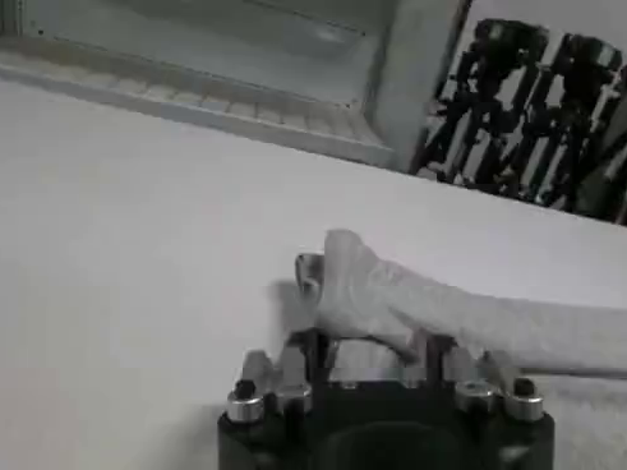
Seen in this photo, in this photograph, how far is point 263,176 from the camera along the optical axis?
45.9cm

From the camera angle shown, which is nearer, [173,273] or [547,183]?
[173,273]

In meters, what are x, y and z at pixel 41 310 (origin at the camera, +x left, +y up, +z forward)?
(0.140, -0.039, 0.228)

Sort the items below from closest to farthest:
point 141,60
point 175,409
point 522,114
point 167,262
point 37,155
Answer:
point 175,409 → point 167,262 → point 37,155 → point 522,114 → point 141,60

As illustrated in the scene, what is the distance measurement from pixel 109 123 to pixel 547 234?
21.02 inches

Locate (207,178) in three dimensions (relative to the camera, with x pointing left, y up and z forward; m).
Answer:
(0.102, 0.055, 0.421)

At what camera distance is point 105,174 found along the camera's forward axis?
380 millimetres

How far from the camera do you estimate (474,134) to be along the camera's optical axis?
1.040m

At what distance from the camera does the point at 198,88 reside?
103.2 centimetres

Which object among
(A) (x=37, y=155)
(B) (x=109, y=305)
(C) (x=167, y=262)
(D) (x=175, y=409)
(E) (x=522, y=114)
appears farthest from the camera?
(E) (x=522, y=114)

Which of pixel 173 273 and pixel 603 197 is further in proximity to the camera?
pixel 603 197

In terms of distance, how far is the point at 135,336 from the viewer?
8.94 inches

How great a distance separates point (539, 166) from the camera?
44.57 inches

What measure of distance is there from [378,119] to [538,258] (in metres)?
0.725

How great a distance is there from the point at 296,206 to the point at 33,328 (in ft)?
0.796

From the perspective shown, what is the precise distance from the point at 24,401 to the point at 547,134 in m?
1.166

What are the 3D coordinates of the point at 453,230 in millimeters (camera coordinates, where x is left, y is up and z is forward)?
(-152, 5, 446)

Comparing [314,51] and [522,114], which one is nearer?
[522,114]

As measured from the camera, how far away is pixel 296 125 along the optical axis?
0.963 m

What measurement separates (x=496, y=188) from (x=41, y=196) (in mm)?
1029

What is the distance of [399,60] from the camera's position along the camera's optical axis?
99.9 centimetres

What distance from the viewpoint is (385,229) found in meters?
0.411

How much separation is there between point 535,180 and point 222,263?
3.611 ft
